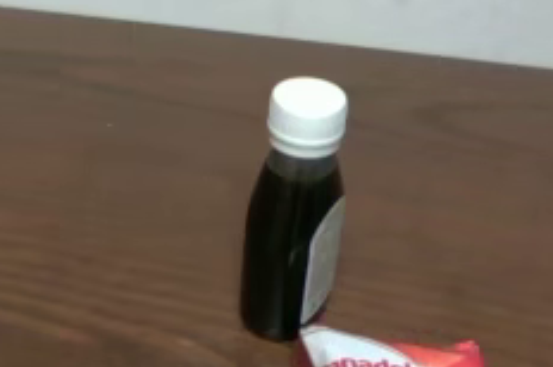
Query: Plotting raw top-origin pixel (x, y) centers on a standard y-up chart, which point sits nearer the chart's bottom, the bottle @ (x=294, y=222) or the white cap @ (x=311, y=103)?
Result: The white cap.
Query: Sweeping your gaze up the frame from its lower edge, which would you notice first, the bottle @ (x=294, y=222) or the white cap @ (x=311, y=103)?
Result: The bottle.
